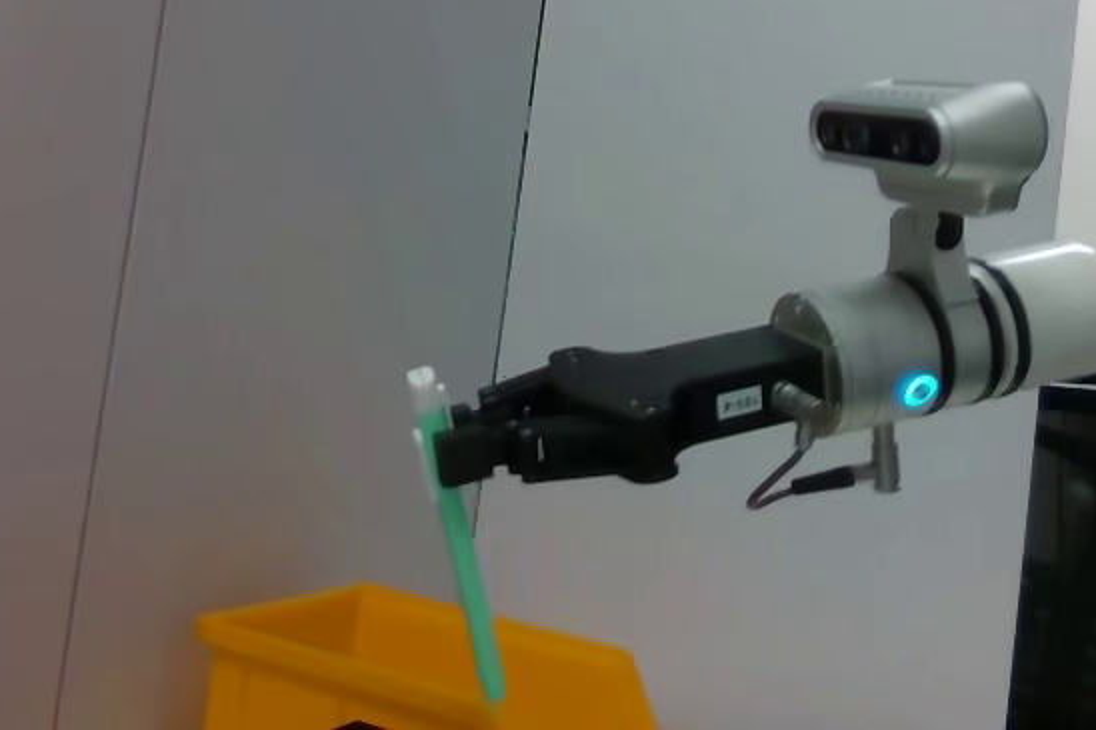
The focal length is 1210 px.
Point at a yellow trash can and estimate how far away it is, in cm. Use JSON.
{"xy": [393, 649], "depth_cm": 71.6}
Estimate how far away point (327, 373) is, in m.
0.740
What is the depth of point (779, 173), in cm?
91.1
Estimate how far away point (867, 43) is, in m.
0.902
